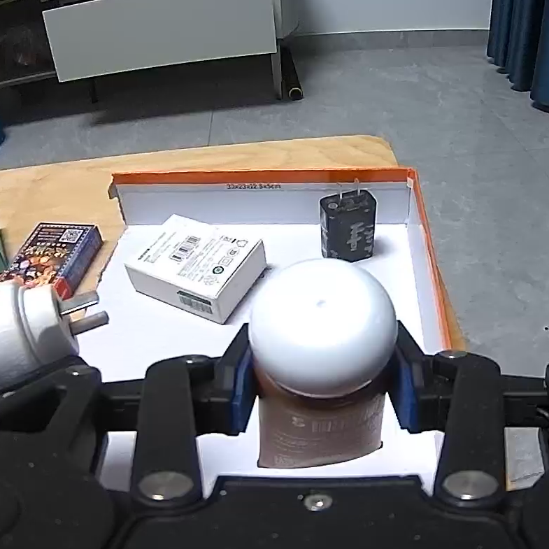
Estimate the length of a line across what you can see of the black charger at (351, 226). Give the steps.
Real size ~ 3.6 cm
Endpoints: (320, 226), (375, 226)
Size in the image = 375 - 320 = 55 px
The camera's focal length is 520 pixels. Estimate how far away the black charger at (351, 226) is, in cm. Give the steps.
Depth = focal length * real size / size in the image = 520 * 3.6 / 55 = 34.0 cm
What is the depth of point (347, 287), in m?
0.10
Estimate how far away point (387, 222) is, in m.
0.38
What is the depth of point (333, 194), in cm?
34.0
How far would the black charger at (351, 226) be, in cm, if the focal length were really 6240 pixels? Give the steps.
Depth = focal length * real size / size in the image = 6240 * 3.6 / 55 = 408.4 cm
